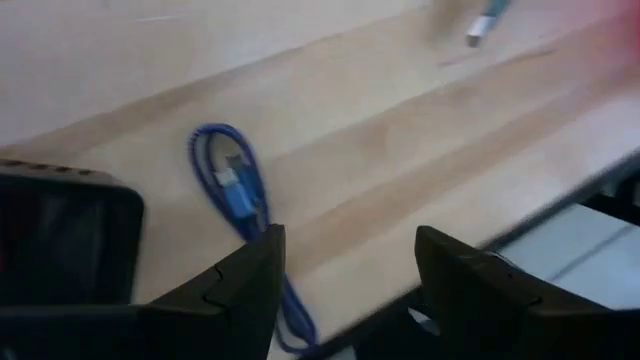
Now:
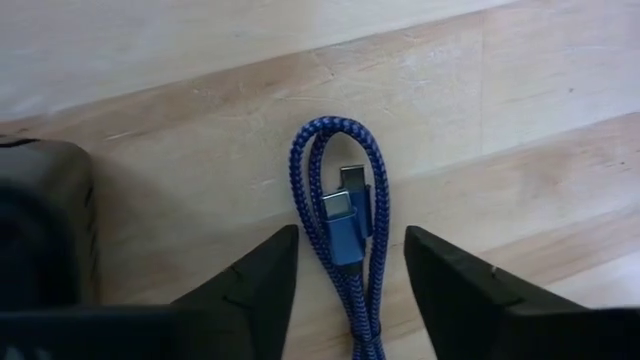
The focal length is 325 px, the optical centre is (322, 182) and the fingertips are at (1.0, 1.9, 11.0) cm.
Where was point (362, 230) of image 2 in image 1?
[250, 194]
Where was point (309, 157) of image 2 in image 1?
[204, 152]
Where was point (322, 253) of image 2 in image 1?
[225, 211]
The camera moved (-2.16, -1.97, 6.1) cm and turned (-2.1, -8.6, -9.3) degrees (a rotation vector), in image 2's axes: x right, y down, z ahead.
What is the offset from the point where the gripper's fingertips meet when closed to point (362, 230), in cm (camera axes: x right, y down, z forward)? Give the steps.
In image 1: (250, 194)
Lens distortion: small
With the camera's turn undone = (250, 194) rotated by (2.1, 8.6, 9.3) degrees = (300, 174)
Parallax in x = 300 − 362 = -62 px
Pixels from centre = 300 − 322 = -22 px
Depth = (focal length × move right − pixels from centre × move ahead) / parallax = (325 × (-2.16) − (-22) × 6.1) / (-62) = (-702 − (-134.2)) / (-62) = -567.8 / (-62) = 9.2 cm
Right of the camera = (x − centre x) × depth / focal length = (362 − 322) × 9.2 / 325 = 1.1 cm
Down from the camera = (y − centre y) × depth / focal length = (230 − 182) × 9.2 / 325 = 1.4 cm
From the fingertips = (right, down, depth) − fingertips = (1.1, 1.4, 9.2) − (1.0, 1.9, 11.0) = (0.1, -0.5, -1.8) cm
Between the fingers? maybe
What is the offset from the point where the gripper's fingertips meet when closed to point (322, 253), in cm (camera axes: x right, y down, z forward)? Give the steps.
In image 1: (225, 211)
Lens distortion: small
With the camera's turn undone = (225, 211) rotated by (2.1, 8.6, 9.3) degrees = (274, 187)
Parallax in y = 187 − 253 = -66 px
Pixels from centre = 187 − 182 = 5 px
Depth = (focal length × move down − pixels from centre × move ahead) / parallax = (325 × (-1.97) − 5 × 6.1) / (-66) = (-640.25 − 30.5) / (-66) = -670.75 / (-66) = 10.2 cm
Right of the camera = (x − centre x) × depth / focal length = (322 − 322) × 10.2 / 325 = 0.0 cm
Down from the camera = (y − centre y) × depth / focal length = (253 − 182) × 10.2 / 325 = 2.2 cm
From the fingertips = (right, down, depth) − fingertips = (0.0, 2.2, 10.2) − (1.0, 1.9, 11.0) = (-1.0, 0.3, -0.8) cm
Between the fingers? yes
